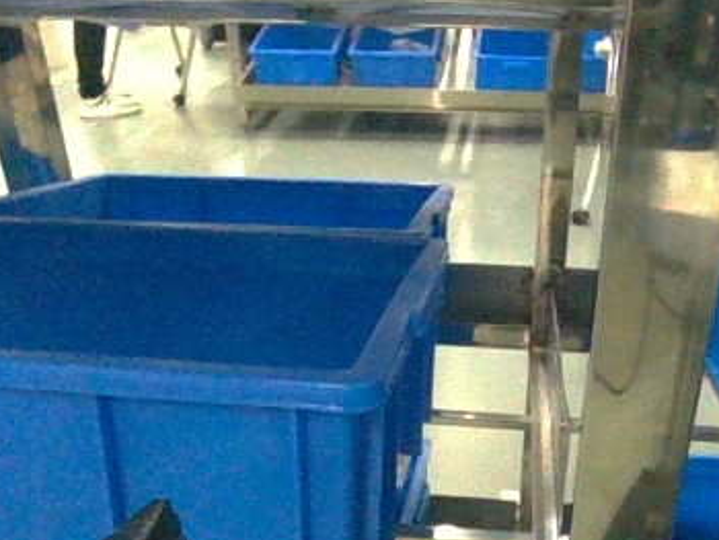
1. The surface at (35, 370): less than 78cm from camera?
yes
2. the depth at the surface at (418, 198)?
about 103.8cm
3. Can you tell how far the surface at (25, 196) is from the camera?
about 97.3cm
4. Check the photo: how much farther is the surface at (535, 319) than the surface at (132, 436)?
about 63.4cm
5. How far does the camera sit from the surface at (220, 475)?
about 41.8cm
6. how far is the surface at (25, 196) from the surface at (535, 319) in real life
about 61.4cm
7. depth from camera for the surface at (204, 463)
about 41.8cm
